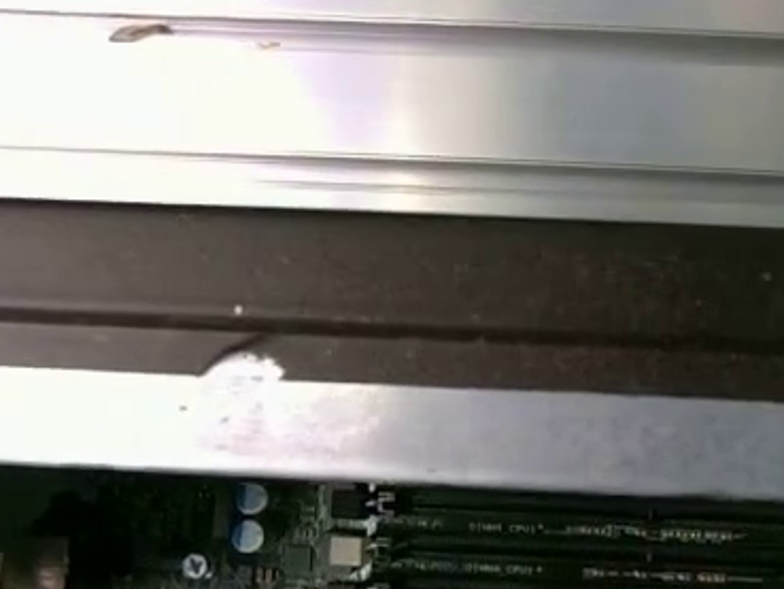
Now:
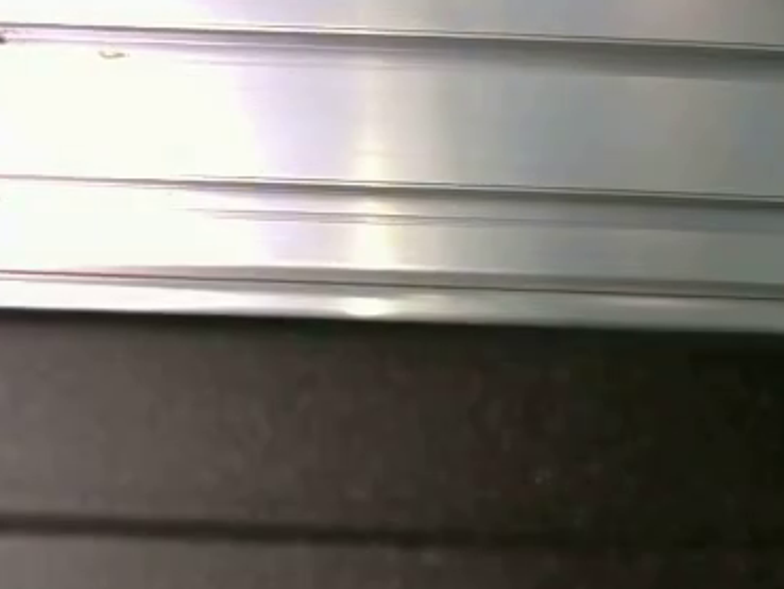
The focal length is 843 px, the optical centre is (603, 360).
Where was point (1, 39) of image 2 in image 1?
[170, 30]
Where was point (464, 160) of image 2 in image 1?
[573, 140]
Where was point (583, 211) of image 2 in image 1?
[679, 186]
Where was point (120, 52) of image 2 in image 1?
[274, 42]
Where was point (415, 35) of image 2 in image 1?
[531, 26]
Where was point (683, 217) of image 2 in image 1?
[769, 193]
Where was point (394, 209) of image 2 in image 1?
[510, 183]
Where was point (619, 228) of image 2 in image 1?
[712, 202]
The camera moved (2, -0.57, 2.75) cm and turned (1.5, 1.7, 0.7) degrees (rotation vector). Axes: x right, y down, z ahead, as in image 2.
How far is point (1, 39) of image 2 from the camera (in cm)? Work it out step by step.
Same point in image 1: (170, 30)
Lens distortion: too large to triangulate
Depth ≈ 21.8 cm
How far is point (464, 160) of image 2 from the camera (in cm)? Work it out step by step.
Same point in image 1: (573, 140)
Lens distortion: small
Corrected for the turn = (573, 140) rotated by (-1.5, -1.7, -0.7) degrees = (546, 164)
Disparity in x = 546 − 464 = 82 px
Pixels from centre = 546 − 603 = -57 px
Depth = (focal length × move right − pixels from centre × move ahead) / disparity = (843 × 2 − (-57) × 2.75) / 82 = (1686 − (-156.75)) / 82 = 1842.75 / 82 = 22.5 cm
